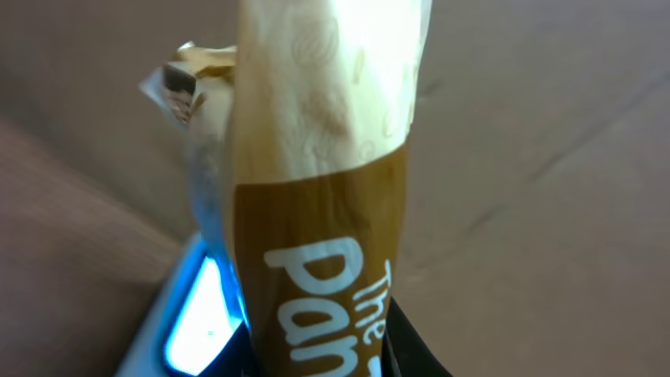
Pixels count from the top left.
Input: In terms of distance from the camera, does the slim snack packet at (326, 179) exceed the blue-lit scanner at (194, 320)?
A: No
B: Yes
Output: A
Input: In terms of distance from the camera, does the brown-and-cream packet at (313, 209) exceed the spot at pixel (151, 266)?
A: Yes
B: No
Output: B
Input: In terms of distance from the camera, does the spot at pixel (460, 158) exceed the spot at pixel (538, 311)?
A: Yes
B: No
Output: B
Input: Distance of the blue-lit scanner at (194, 320) relative to the spot at pixel (151, 266)?
A: 185 millimeters
B: 113 millimeters
Output: B
